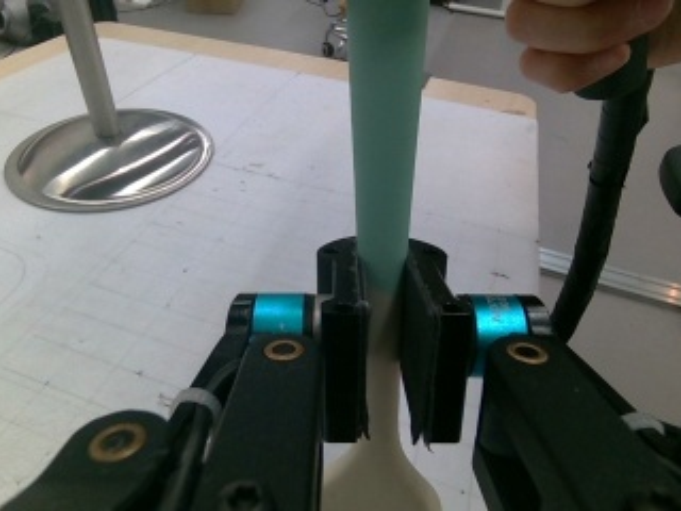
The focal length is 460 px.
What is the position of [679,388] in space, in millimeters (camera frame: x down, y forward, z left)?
(281, 981, -716)

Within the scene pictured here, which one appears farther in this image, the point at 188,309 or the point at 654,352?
the point at 654,352

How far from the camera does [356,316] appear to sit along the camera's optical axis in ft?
0.24

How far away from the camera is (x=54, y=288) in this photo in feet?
0.82

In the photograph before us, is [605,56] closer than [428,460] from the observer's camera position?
Yes

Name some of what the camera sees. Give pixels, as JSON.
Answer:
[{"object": "mint-green utensil", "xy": [388, 137]}]

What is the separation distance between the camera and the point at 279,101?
440mm

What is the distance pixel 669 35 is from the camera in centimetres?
16.0

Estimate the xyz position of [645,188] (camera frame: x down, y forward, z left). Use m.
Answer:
(-0.226, 1.563, -1.026)

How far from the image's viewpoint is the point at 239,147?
0.37m

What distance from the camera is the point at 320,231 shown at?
0.30m

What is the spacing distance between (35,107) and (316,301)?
1.452ft

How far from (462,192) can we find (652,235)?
1.32 m

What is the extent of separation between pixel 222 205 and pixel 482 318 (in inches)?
10.45

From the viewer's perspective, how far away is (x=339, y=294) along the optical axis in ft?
0.26

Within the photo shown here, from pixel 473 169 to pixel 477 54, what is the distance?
2.40 meters

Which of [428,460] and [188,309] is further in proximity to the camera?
[188,309]

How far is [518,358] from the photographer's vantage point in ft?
0.23
